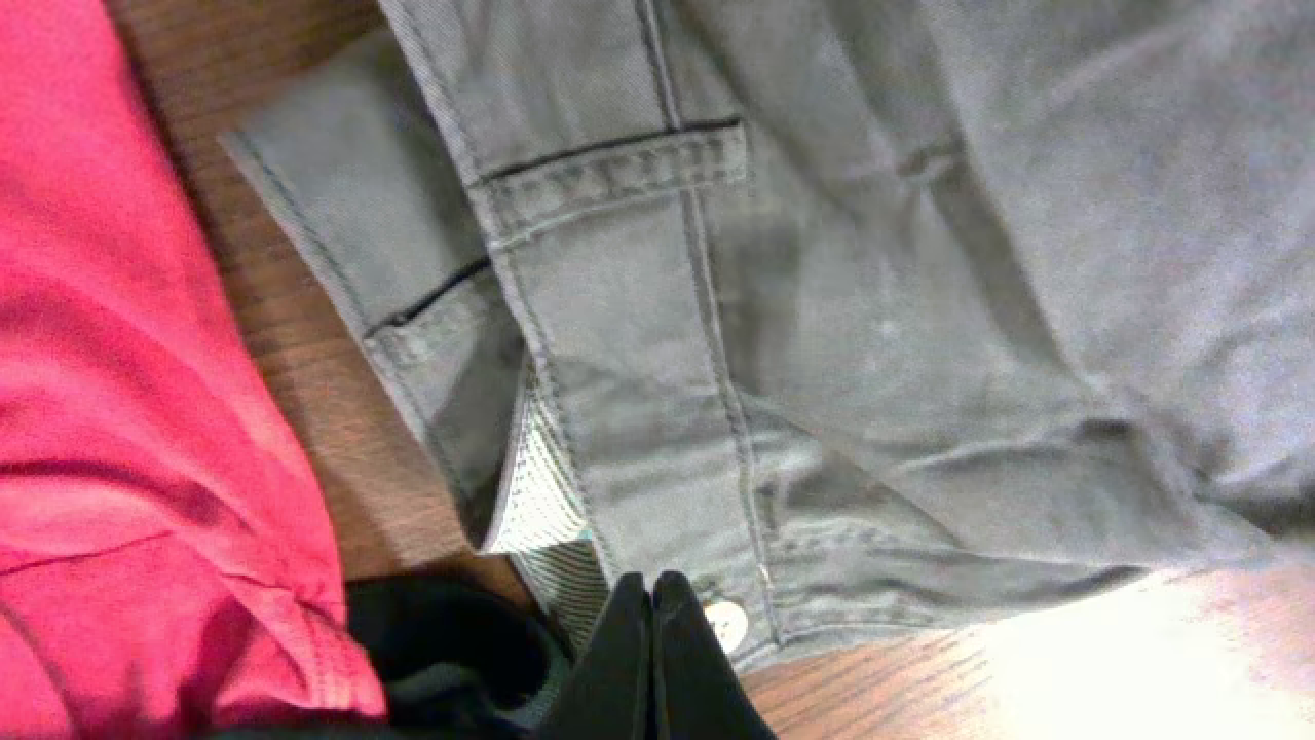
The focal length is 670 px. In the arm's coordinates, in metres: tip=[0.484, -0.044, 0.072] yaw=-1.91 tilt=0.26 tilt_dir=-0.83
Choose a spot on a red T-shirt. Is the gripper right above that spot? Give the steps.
Red T-shirt: at (175, 636)
Going straight down, the gripper lands at: (621, 456)
Offset right in the image: about -0.104 m
Offset up in the image: about -0.042 m
Image right, in the arm's axes = (cos(yaw), sin(yaw)) = (cos(-1.91), sin(-1.91)) = (-0.333, -0.943)
Image up, in the arm's axes = (-sin(yaw), cos(yaw)) = (0.943, -0.333)
Move = offset right * image right + offset up * image up = -0.104 * (-0.333, -0.943) + (-0.042) * (0.943, -0.333) = (-0.005, 0.112) m
Target = tip + move = (0.484, -0.044) + (-0.005, 0.112) = (0.479, 0.068) m
Distance to move = sqrt((-0.005)^2 + 0.112^2) = 0.112 m
Lined up (within 0.02 m)? 0.112 >= 0.02, so no
